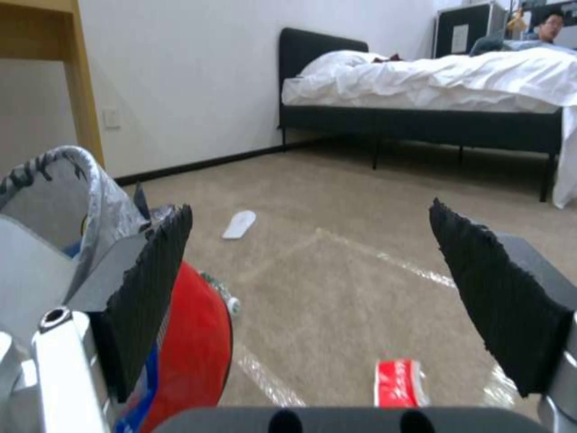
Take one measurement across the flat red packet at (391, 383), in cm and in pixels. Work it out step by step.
True size ≈ 8.5 cm
Edge pixels: (374, 383), (421, 383)
Size in pixels = 421 - 374 = 47 px
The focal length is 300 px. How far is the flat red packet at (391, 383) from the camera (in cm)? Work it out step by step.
Distance from the camera = focal length · true size / size in pixels = 300 · 8.5 / 47 = 54.3 cm
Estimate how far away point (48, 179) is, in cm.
29.7
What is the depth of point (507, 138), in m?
1.533
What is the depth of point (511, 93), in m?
1.458
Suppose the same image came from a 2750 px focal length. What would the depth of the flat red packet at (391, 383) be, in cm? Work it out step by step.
Distance from the camera = focal length · true size / size in pixels = 2750 · 8.5 / 47 = 497.3 cm
